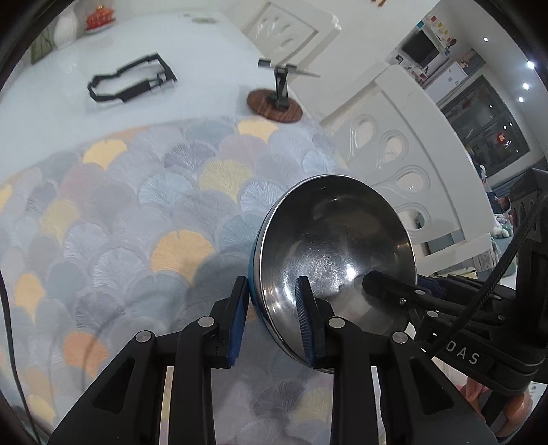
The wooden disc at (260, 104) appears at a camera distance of 277mm.
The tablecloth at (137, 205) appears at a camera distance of 171mm.
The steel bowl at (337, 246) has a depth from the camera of 159mm.
